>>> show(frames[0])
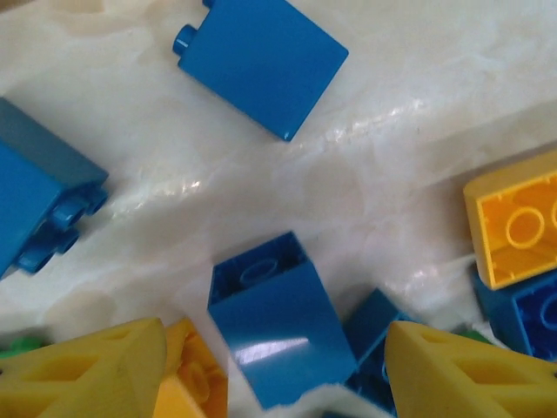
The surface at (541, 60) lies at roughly 4.7 inches from the camera.
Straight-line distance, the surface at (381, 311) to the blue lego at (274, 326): 1.8 inches.
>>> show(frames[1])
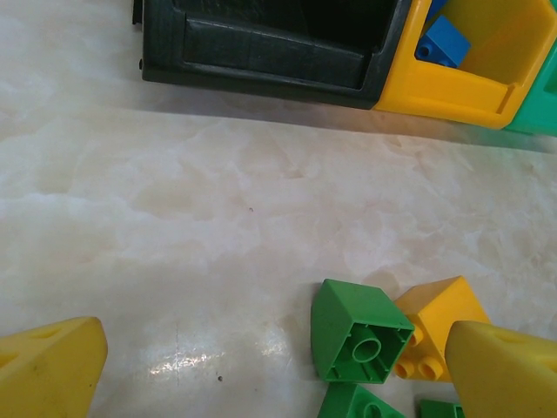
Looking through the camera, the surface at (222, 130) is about 6.9 inches away.
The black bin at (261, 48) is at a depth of 5.9 inches.
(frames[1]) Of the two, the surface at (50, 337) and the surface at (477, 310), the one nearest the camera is the surface at (50, 337).
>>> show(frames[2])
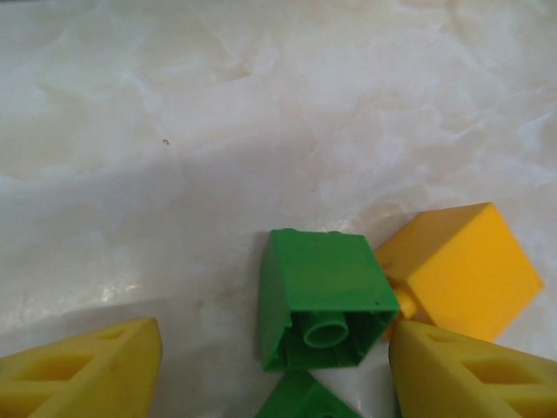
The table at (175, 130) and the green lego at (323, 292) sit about 2.7 inches from each other.
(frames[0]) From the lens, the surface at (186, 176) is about 4.5 inches away.
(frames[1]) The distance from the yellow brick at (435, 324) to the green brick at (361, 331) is 1.3 inches.
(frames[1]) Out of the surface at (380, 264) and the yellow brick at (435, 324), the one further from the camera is the surface at (380, 264).
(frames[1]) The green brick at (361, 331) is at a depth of 5.6 inches.
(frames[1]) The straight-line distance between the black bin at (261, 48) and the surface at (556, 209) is 11.3 inches.
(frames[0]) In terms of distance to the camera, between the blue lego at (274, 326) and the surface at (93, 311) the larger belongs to the surface at (93, 311).
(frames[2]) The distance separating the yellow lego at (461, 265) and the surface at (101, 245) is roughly 4.1 inches.
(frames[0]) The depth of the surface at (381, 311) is 4.7 inches.
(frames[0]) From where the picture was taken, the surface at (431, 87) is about 4.6 inches away.
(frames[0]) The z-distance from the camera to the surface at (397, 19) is 4.4 inches.
